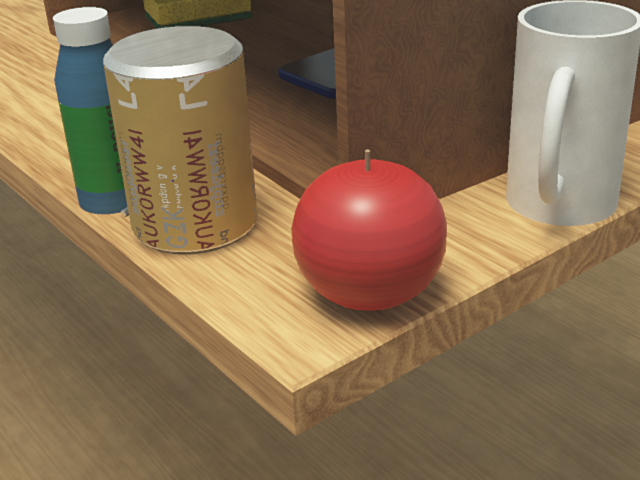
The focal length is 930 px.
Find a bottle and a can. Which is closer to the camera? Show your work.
Bottle: at (88, 109), depth ≈ 52.9 cm
Can: at (183, 137), depth ≈ 47.9 cm
Comparison: 47.9 < 52.9
Answer: can
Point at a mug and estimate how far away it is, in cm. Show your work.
Location: (588, 111)
Endpoints: (512, 109), (629, 116)
Span in the image = √((629 − 512)² + (116 − 109)²) = 117 px
True span ≈ 6.3 cm
Distance = focal length × true span ÷ span in the image = 930 × 6.3 ÷ 117 = 50.1 cm
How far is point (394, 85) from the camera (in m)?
0.50
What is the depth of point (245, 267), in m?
0.51
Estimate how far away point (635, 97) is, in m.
0.64
